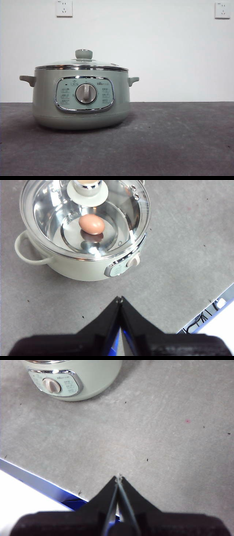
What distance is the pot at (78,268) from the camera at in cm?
I'd say 30.3 cm.
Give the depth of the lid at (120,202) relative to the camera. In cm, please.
About 39.6 cm from the camera.
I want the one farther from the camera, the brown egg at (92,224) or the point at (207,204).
Farther: the point at (207,204)
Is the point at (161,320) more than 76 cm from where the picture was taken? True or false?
false
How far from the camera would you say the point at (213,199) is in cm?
55.7 cm from the camera.
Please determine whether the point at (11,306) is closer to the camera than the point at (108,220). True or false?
true
